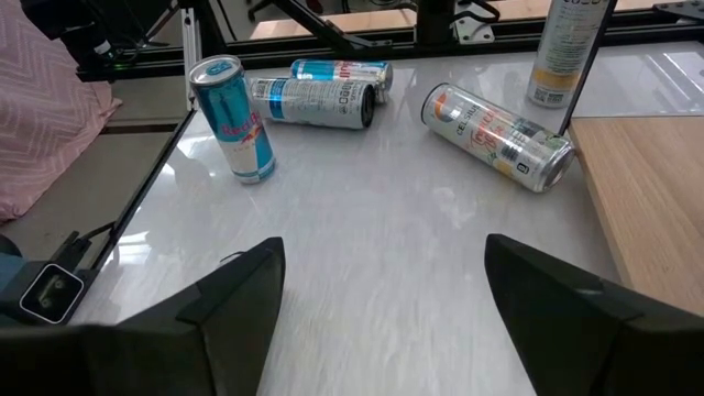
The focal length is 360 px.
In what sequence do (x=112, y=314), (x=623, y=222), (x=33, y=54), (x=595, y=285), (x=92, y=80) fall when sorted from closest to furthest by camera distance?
(x=595, y=285) < (x=623, y=222) < (x=112, y=314) < (x=92, y=80) < (x=33, y=54)

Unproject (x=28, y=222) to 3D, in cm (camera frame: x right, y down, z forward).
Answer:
(-148.3, 12.7, 162.4)

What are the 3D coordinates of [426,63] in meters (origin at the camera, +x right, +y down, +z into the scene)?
(0.117, -0.203, 0.546)

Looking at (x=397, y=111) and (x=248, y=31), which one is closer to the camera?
(x=397, y=111)

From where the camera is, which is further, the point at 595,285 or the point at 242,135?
the point at 242,135

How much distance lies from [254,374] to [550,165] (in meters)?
0.324

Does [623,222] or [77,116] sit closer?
[623,222]

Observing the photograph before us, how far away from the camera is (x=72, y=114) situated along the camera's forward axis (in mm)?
1935

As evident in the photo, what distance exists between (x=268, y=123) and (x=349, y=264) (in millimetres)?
255

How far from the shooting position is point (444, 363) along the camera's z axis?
0.267 m

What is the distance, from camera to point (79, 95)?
1.987 meters

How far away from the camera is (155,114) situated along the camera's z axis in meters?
2.080

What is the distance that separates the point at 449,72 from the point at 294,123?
0.785ft

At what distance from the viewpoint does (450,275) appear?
0.313 m

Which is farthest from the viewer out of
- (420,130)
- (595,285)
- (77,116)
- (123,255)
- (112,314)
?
(77,116)

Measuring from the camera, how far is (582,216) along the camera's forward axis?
1.095 ft

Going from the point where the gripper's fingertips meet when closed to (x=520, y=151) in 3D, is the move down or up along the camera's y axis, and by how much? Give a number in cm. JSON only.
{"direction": "up", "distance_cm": 6.0}

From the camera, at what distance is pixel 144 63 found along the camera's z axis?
25.51 inches

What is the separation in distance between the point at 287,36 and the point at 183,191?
0.339 metres

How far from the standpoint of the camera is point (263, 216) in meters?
0.387

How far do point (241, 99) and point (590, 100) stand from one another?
41.6 cm

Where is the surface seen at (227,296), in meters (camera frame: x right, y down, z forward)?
(-0.024, 0.020, 0.069)

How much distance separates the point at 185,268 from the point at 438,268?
247mm

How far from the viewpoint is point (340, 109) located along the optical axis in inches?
16.75

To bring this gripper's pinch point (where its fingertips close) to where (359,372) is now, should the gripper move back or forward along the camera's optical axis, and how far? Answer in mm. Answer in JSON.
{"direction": "forward", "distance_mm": 162}

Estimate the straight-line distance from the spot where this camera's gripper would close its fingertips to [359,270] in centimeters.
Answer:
22.6

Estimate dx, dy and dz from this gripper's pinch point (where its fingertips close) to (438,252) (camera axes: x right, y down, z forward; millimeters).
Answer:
(71, 34, 221)
